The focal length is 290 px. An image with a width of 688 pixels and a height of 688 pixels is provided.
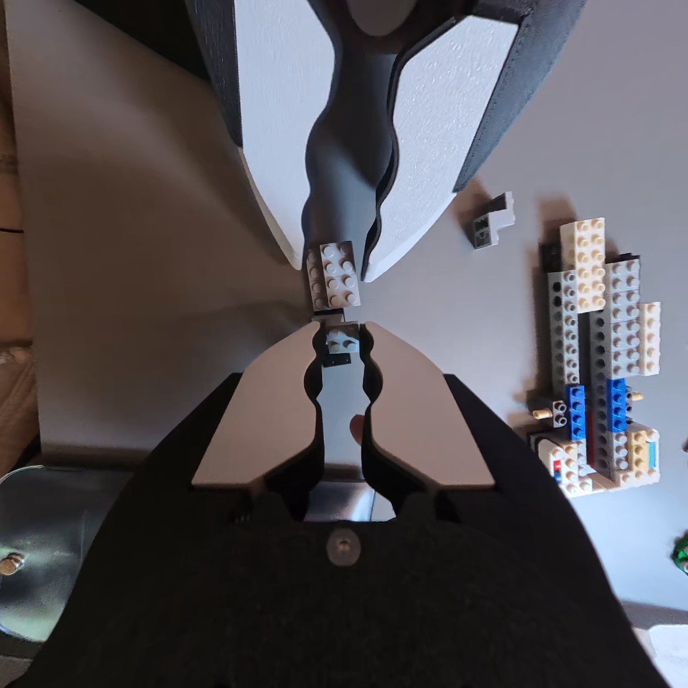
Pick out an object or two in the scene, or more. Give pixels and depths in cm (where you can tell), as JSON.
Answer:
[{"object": "small grey studded plate", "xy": [342, 340], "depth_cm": 14.1}, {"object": "clear round disc", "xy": [33, 540]}, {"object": "assembly", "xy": [340, 275], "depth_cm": 14.4}]

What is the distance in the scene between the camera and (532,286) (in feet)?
0.549

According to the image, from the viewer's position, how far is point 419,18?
81mm

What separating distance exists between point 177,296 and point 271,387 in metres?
0.102

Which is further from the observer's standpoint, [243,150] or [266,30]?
[243,150]

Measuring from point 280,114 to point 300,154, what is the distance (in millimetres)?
12

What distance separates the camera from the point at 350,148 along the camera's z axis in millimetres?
149

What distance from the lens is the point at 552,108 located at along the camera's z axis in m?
0.152

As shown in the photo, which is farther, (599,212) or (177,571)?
(599,212)

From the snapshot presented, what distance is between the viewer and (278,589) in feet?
0.146

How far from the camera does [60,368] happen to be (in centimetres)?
15.6

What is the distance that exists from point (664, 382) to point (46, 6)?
38.4cm

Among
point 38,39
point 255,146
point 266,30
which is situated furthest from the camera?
point 38,39

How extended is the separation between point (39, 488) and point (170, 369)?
92mm

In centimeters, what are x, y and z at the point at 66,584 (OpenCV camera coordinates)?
(-15.5, 13.4, 16.2)

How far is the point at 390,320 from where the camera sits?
0.165 meters

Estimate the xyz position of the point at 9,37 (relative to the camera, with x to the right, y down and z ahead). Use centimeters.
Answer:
(-15.2, -14.0, 13.2)

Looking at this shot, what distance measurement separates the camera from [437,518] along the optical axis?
0.064m
